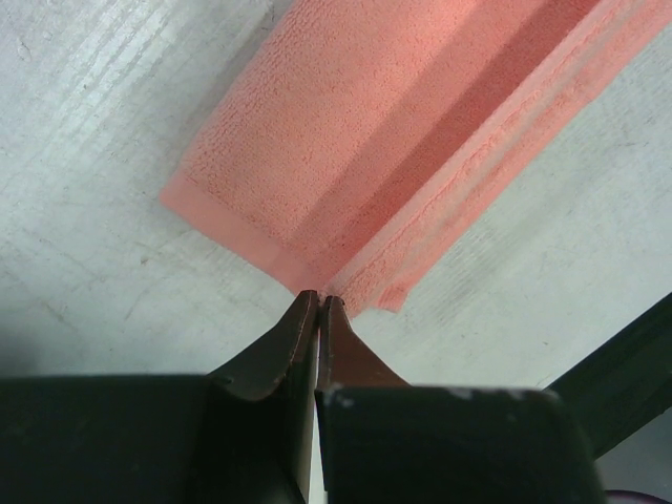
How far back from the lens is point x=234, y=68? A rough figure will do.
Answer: 15 centimeters
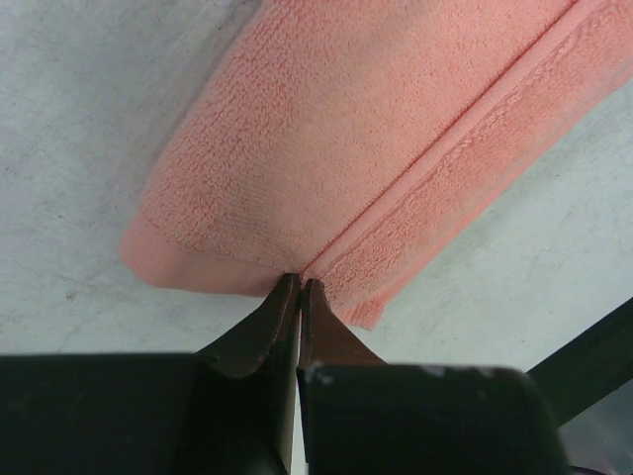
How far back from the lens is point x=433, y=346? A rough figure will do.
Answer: 22 centimeters
